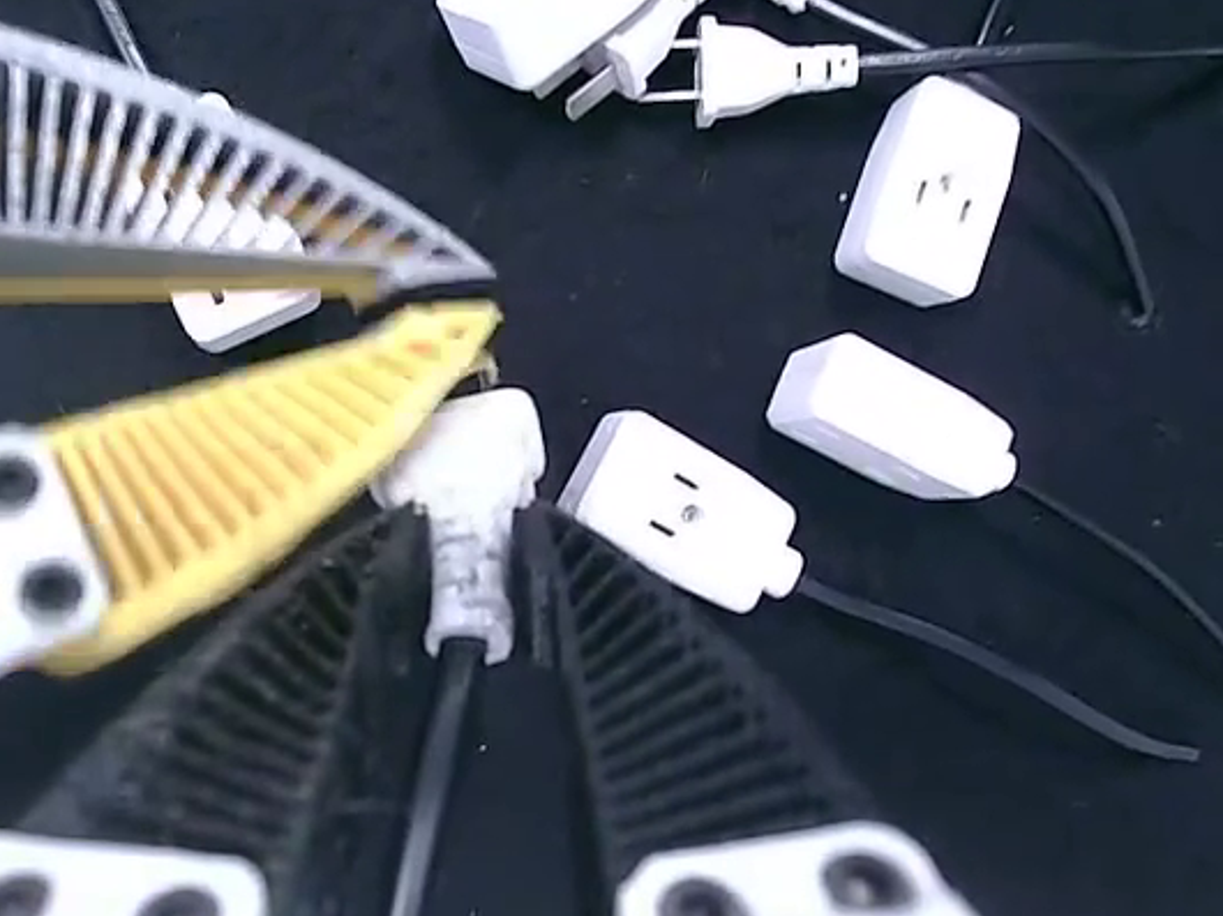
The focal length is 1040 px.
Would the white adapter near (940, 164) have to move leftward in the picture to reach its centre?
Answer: Yes
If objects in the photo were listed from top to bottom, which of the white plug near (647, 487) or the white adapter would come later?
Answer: The white plug
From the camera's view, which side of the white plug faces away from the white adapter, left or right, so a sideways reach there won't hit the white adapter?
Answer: Left
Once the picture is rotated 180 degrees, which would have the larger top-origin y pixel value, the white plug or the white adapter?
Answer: The white adapter
